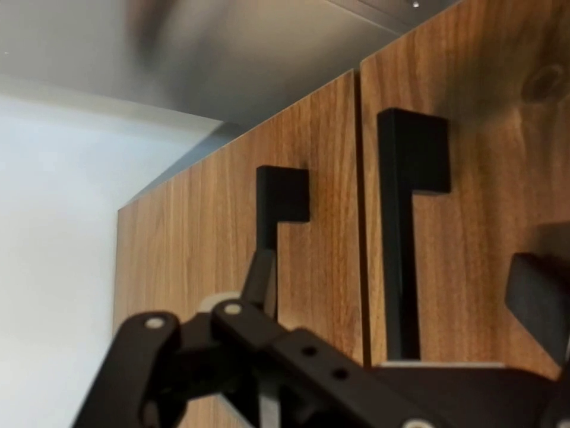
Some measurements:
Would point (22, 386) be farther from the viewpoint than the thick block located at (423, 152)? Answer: Yes
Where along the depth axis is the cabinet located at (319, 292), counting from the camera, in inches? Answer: 10.2 inches
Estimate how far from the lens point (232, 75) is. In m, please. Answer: 0.607 meters
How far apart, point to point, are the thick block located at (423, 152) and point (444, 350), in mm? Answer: 84 millimeters
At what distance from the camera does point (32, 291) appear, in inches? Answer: 26.9 inches
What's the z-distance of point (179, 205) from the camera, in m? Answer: 0.484 meters
